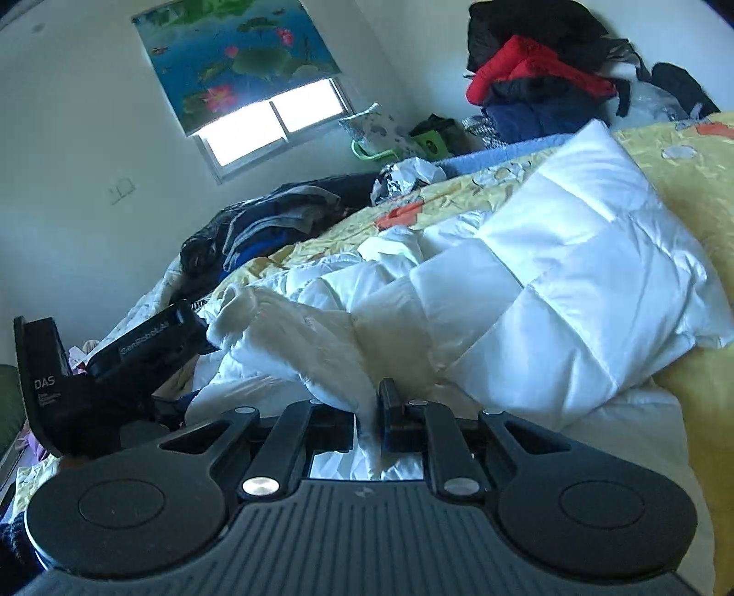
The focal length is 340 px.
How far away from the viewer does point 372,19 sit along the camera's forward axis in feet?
6.730

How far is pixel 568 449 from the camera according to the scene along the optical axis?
0.210 ft

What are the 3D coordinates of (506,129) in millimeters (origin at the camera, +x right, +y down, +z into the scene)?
(579, -718, 1163)

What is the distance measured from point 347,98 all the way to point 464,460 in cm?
262.2

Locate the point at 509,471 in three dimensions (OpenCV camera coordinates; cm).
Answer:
(3.1, 3.5, 6.2)

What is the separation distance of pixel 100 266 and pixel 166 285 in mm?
1204

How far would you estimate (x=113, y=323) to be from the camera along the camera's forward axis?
65.40 inches

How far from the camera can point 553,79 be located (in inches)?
37.30

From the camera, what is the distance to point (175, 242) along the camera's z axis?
1.802m

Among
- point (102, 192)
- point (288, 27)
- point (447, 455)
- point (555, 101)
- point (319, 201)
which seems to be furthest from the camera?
point (288, 27)

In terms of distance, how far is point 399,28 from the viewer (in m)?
1.935

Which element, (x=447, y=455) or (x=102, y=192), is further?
(x=102, y=192)

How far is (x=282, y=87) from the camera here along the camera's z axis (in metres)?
1.932

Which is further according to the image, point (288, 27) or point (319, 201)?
point (288, 27)

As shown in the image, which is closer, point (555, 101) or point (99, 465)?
point (99, 465)

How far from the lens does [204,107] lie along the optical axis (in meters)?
1.719

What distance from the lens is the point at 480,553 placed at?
1.57 inches

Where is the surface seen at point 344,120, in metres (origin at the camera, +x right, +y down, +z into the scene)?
(-0.118, -1.161, 1.911)

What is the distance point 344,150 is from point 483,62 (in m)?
1.209

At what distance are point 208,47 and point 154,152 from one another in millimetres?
831

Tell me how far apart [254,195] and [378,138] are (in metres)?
0.849

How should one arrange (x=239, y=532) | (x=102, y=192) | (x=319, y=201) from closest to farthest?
(x=239, y=532) → (x=319, y=201) → (x=102, y=192)

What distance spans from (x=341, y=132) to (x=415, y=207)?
1.994 m
